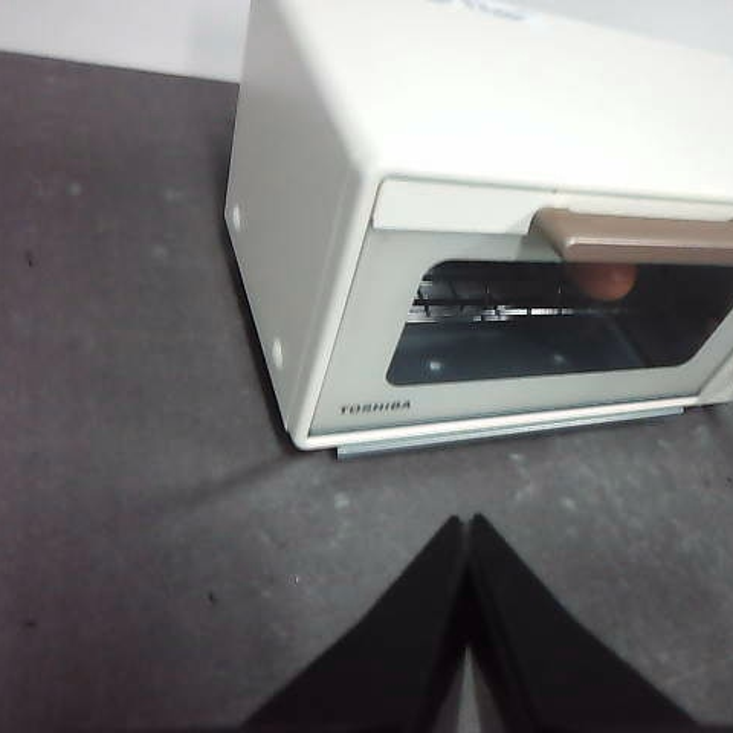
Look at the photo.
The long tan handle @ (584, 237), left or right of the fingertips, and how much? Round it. 5 cm right
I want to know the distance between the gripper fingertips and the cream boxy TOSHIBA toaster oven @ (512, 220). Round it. 20 cm
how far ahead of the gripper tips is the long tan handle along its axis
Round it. 19 cm
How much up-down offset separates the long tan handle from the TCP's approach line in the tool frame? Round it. 2 cm up
